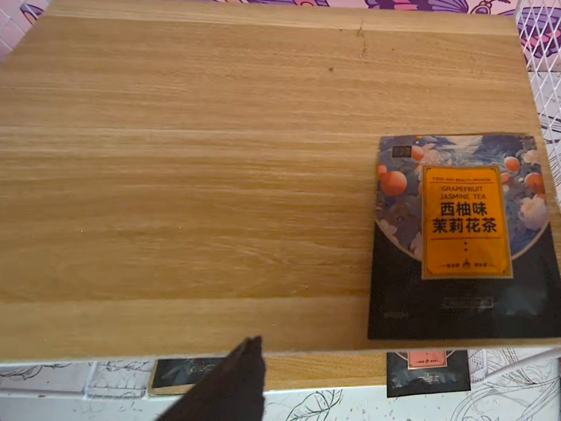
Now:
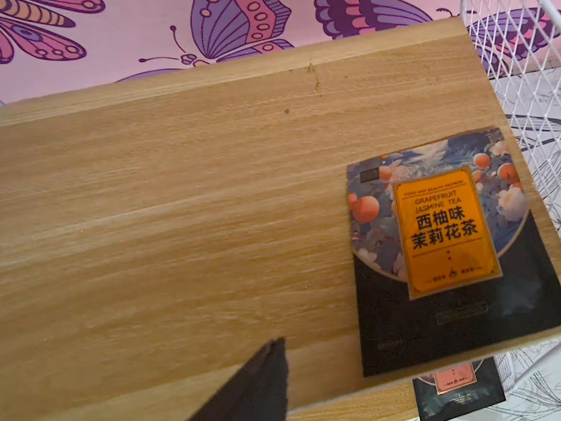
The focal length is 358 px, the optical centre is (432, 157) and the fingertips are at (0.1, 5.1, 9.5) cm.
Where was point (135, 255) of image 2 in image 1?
[168, 172]
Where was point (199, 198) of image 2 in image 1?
[235, 133]
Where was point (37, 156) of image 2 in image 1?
[85, 53]
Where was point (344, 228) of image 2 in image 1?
[369, 196]
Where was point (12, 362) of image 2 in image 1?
[48, 244]
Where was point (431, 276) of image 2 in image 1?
[445, 262]
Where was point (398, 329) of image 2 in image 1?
[405, 303]
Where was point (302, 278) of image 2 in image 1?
[322, 233]
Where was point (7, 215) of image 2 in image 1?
[51, 103]
